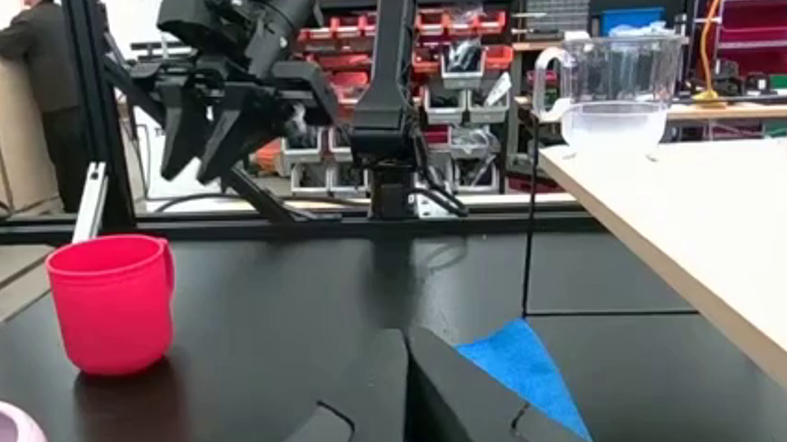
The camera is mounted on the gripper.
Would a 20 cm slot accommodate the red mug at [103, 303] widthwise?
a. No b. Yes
b

